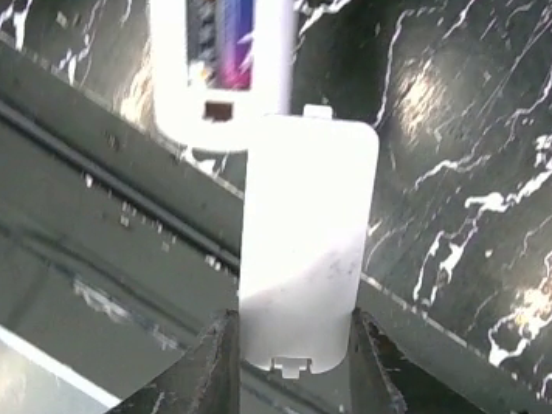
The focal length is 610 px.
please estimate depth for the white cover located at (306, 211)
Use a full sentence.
The camera sees the white cover located at (306, 211) at a depth of 13.3 centimeters.

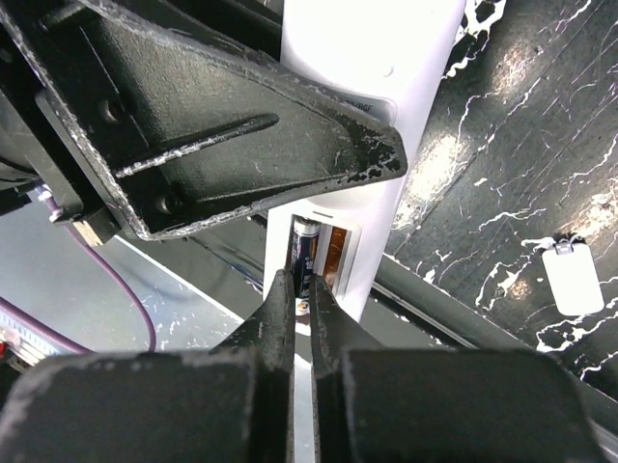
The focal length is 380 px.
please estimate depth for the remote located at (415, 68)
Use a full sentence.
The camera sees the remote located at (415, 68) at a depth of 9.3 centimeters.

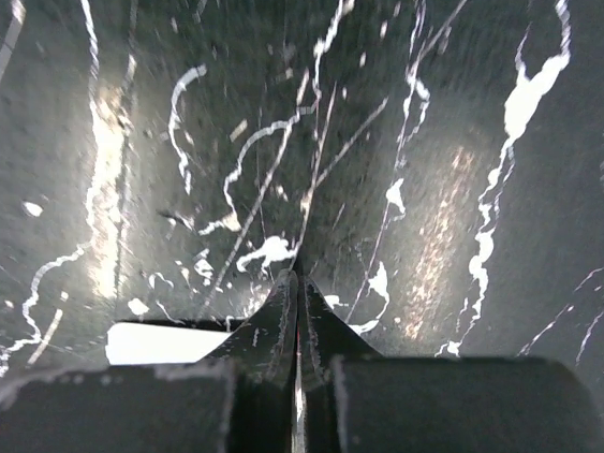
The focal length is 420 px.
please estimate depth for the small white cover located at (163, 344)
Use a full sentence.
The camera sees the small white cover located at (163, 344) at a depth of 16.2 centimeters.

